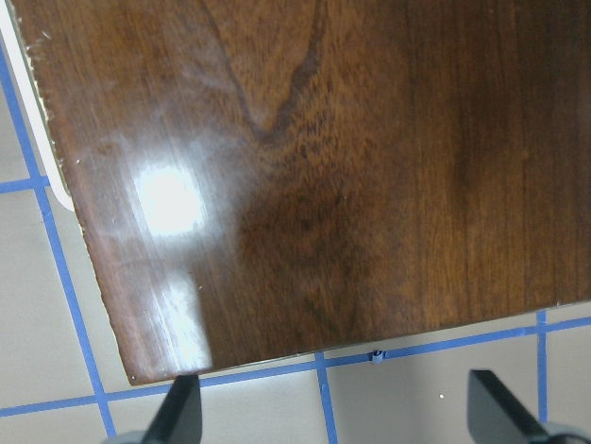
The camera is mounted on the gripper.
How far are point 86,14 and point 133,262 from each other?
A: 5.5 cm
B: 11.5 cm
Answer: B
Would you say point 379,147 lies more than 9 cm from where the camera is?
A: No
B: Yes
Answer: B
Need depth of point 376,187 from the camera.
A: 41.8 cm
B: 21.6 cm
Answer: B
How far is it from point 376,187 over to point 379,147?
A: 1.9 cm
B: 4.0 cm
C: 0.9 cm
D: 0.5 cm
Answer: A
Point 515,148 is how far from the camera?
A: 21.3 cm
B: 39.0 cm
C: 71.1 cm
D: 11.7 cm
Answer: A
